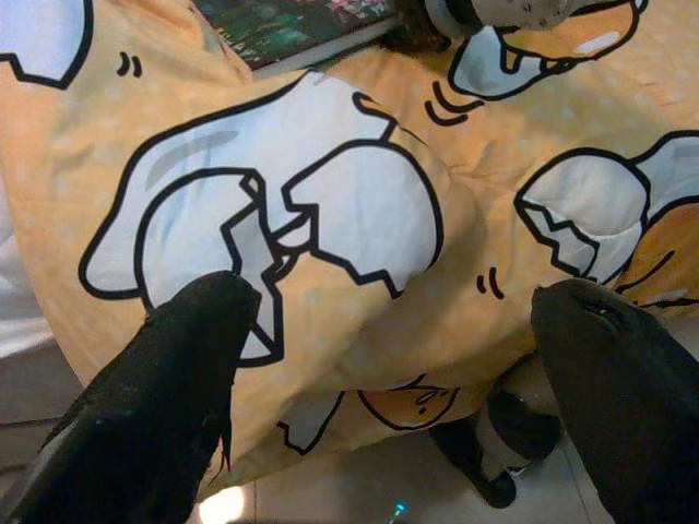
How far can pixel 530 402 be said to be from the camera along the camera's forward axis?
486mm

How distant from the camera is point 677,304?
1.356 feet

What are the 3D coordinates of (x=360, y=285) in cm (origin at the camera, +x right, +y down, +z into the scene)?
(0.5, 1.5, 29.1)

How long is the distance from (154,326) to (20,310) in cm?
37.0

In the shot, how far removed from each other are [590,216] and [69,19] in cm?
40.5

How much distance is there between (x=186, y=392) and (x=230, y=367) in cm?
2.2

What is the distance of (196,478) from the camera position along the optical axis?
73 mm

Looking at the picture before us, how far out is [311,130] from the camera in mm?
313

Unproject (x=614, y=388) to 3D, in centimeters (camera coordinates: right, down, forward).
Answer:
(4.3, 2.1, 7.2)

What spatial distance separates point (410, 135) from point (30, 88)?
0.826 ft

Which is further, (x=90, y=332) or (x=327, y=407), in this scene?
(x=327, y=407)

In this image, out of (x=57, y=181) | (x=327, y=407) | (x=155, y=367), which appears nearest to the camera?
(x=155, y=367)

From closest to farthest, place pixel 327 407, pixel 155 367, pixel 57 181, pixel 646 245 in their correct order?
pixel 155 367
pixel 57 181
pixel 646 245
pixel 327 407

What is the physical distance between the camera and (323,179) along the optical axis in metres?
0.302

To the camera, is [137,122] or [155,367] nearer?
[155,367]

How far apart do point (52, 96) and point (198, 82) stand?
0.096m

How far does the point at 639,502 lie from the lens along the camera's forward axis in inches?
2.55

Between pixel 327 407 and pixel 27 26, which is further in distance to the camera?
pixel 327 407

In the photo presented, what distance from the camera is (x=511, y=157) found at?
13.49 inches

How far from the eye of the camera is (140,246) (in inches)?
11.04

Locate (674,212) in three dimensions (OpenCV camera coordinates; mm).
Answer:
(259, -41, 356)

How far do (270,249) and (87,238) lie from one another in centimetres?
11.5

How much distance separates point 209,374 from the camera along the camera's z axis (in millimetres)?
78
